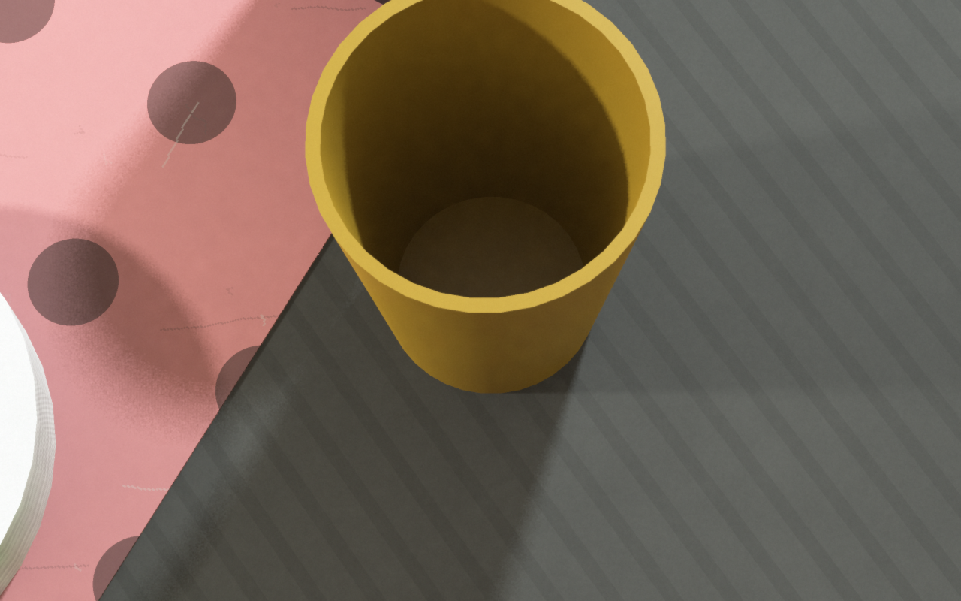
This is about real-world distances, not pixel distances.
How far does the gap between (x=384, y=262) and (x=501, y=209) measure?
0.037 m

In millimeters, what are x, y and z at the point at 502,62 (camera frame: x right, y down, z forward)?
(5, -50, 542)

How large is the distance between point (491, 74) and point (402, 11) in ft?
0.128

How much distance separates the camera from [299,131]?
61.1 cm

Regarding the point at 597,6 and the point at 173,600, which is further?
the point at 597,6

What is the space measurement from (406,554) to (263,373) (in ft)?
0.179

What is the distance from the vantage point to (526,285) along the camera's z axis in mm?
595

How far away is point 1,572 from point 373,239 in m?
0.112

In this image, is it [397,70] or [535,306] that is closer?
[535,306]

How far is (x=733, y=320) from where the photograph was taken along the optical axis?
59.6cm

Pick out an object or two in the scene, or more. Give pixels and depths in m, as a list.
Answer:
- cup [486,176]: 0.592 m

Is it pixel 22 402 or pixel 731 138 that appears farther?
pixel 731 138

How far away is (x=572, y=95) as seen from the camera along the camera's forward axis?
54.2 centimetres

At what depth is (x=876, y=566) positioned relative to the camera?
22.76 inches

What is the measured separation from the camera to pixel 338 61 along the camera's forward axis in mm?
510

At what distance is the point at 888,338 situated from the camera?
0.594 m

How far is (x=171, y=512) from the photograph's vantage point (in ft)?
1.918

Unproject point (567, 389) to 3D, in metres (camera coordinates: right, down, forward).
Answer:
(0.020, 0.021, 0.592)
